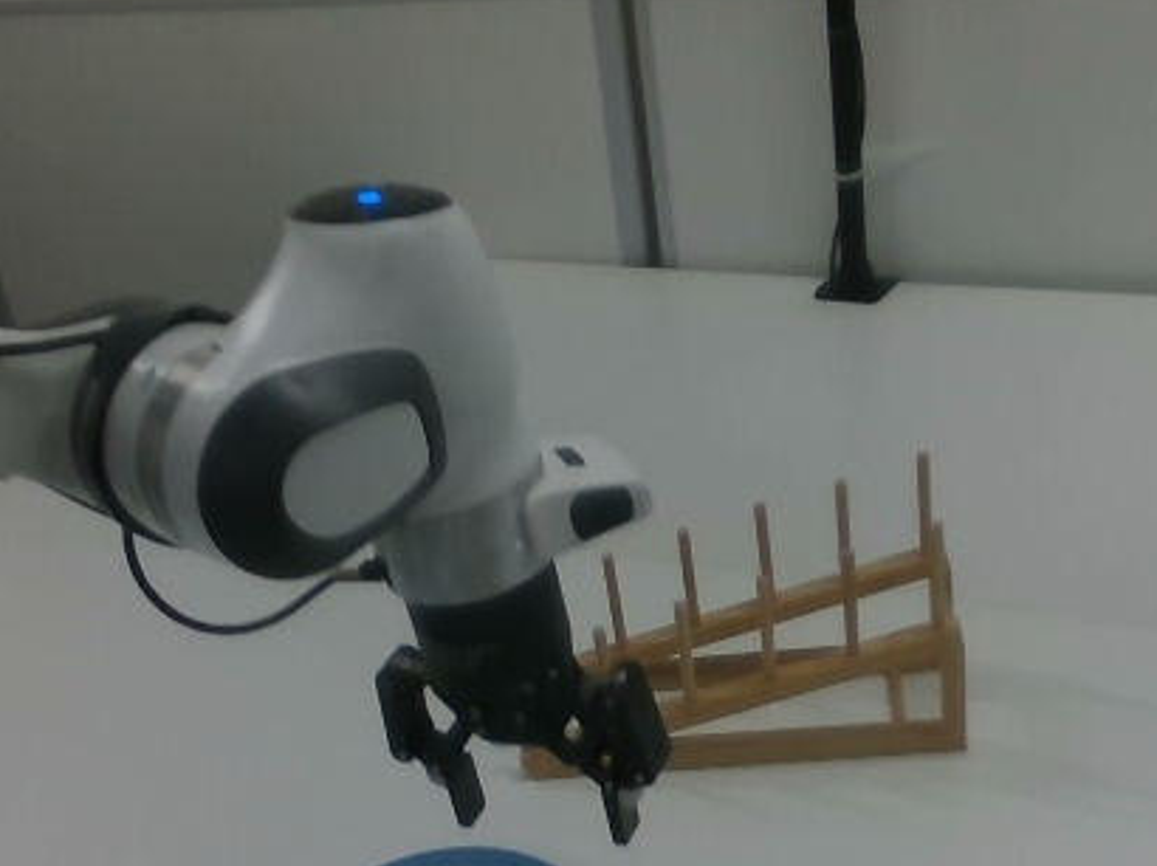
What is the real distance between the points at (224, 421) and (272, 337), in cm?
4.2
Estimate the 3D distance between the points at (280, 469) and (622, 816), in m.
0.292
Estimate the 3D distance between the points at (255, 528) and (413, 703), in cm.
23.1
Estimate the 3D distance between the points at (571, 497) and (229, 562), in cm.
16.7
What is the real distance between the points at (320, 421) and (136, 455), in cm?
8.2
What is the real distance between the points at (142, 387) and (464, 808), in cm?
30.9
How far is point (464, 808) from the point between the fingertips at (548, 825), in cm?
4.6
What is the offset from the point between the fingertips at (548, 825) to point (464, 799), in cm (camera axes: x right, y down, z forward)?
-4.5, -1.3, 0.3
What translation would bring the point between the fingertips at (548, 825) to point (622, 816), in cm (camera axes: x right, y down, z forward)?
3.8, -0.8, -3.6
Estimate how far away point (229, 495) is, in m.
0.660
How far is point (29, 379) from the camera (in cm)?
71.0
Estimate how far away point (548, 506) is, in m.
0.771
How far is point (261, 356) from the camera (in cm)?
66.9
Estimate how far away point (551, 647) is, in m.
0.812
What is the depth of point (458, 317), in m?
0.710
